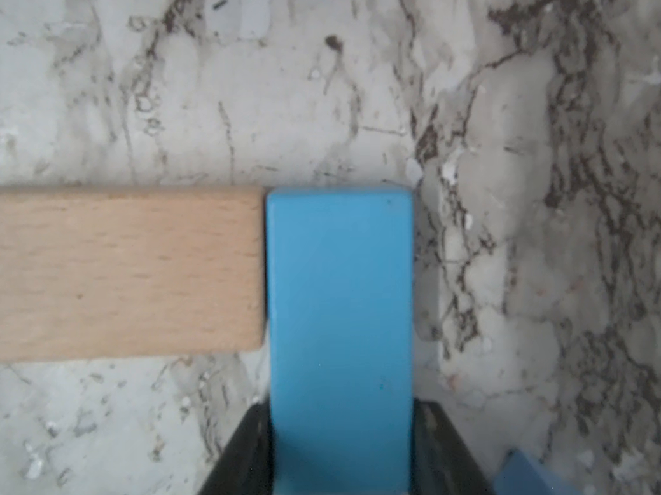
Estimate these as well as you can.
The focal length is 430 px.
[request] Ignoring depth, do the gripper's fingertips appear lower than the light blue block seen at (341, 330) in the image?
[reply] Yes
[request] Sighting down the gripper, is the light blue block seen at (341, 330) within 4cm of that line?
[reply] Yes
